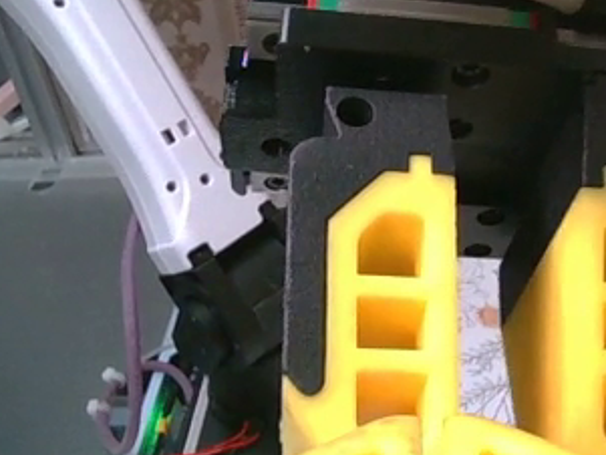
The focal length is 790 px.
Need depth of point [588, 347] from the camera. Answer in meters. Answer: 0.119 m or so.
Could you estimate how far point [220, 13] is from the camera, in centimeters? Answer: Somewhere near 71.7 cm.
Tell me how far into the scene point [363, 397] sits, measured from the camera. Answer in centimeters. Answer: Somewhere near 11.9 cm.
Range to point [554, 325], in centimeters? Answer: Around 12.6 cm.
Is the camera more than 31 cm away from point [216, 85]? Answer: yes
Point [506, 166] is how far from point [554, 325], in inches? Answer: Roughly 1.5 in in a straight line.
